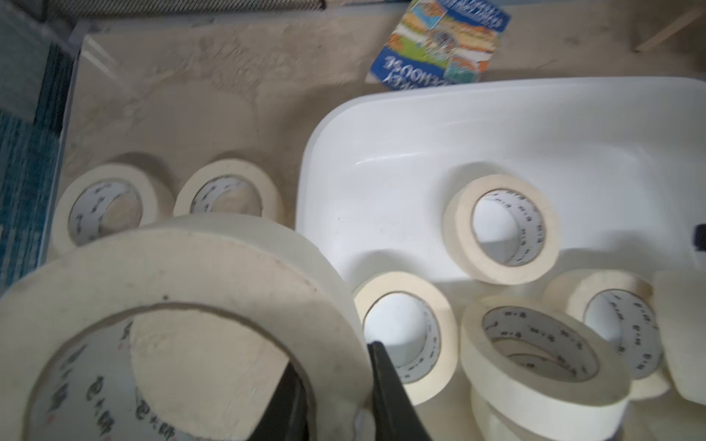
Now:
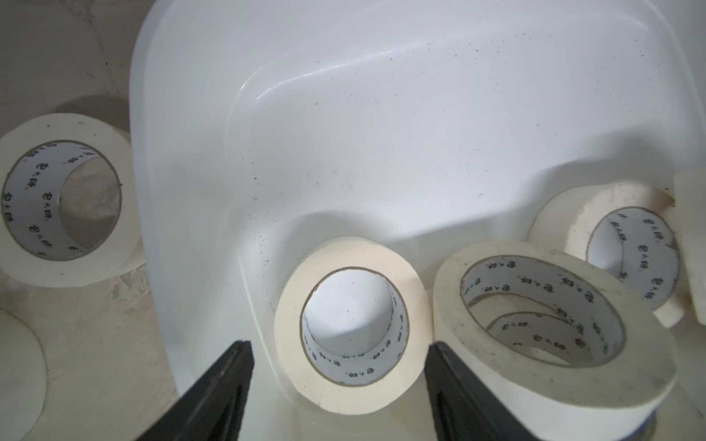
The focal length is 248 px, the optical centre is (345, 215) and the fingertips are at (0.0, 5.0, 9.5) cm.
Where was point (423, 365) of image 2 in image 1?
[450, 377]
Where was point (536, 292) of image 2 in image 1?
[542, 341]
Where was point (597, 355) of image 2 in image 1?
[579, 378]
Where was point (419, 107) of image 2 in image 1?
[461, 191]
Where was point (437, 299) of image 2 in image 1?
[465, 326]
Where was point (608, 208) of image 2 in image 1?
[601, 287]
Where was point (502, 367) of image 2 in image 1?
[509, 371]
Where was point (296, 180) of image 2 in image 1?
[368, 225]
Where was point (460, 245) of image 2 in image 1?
[484, 295]
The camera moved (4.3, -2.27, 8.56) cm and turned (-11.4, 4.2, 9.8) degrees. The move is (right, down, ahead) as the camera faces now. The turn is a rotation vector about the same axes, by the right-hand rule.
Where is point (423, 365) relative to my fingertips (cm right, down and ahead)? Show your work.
Match in image 1: (450, 377)
Lens distortion: small
Corrected for the turn = (450, 377) rotated by (11.4, -4.2, -9.8) degrees = (440, 295)
Disparity in y = 295 - 365 = -70 px
Pixels from centre = 295 - 215 = 80 px
Depth = (focal length · move down - pixels from centre · move ahead) / disparity = (248 · (-2.27) - 80 · 8.56) / (-70) = (-562.96 - 684.8) / (-70) = -1247.76 / (-70) = 17.8 cm
Right of the camera ≈ 5.6 cm
Down from the camera ≈ 10.1 cm
Offset = (right, down, depth) - fingertips = (5.6, 10.1, 17.8) - (0.0, 5.0, 9.5) = (5.6, 5.1, 8.3) cm
Would closing now pinch that exact spot? no
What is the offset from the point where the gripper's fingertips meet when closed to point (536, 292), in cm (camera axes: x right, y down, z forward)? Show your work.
Match in image 1: (542, 341)
Lens distortion: small, but non-square pixels can throw off triangulation
Depth ≈ 18.7 cm
Right of the camera ≈ 14.5 cm
Down from the camera ≈ 5.5 cm
Offset = (right, down, depth) - fingertips = (14.5, 5.5, 18.7) - (0.0, 5.0, 9.5) = (14.5, 0.5, 9.2) cm
Would closing now pinch that exact spot? no
